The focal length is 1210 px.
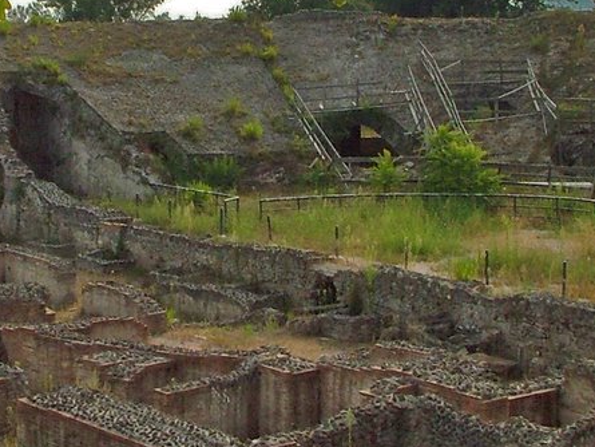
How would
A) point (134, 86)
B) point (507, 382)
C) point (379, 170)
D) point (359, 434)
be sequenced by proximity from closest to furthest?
point (359, 434) → point (507, 382) → point (379, 170) → point (134, 86)

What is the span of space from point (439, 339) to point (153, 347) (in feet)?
14.9

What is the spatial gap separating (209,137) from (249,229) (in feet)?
29.9

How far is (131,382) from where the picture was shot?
1429 centimetres

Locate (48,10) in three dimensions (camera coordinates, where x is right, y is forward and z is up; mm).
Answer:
(-14182, 67628, 12141)

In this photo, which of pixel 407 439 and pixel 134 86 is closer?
pixel 407 439

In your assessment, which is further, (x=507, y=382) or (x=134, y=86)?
(x=134, y=86)

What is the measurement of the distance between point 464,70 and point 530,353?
21198mm

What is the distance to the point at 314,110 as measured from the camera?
118 feet

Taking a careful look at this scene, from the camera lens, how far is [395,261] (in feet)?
71.3

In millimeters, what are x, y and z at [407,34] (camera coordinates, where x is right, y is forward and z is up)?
(3618, 39606, 6243)

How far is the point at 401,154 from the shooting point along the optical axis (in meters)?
34.3

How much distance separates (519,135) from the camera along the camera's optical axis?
3276 cm

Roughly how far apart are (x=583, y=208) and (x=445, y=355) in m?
10.7

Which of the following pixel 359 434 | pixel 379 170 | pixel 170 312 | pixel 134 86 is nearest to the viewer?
pixel 359 434

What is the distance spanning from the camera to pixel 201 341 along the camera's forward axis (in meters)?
18.2

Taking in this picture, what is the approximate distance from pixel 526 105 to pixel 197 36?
11.2m

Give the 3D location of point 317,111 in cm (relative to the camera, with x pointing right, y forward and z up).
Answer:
(60, 3603, 335)

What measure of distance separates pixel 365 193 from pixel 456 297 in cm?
1015

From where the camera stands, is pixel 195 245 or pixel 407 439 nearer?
pixel 407 439

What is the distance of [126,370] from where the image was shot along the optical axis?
1460 cm

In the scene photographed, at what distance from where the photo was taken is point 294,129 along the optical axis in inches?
1366

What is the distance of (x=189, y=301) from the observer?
20.9 meters
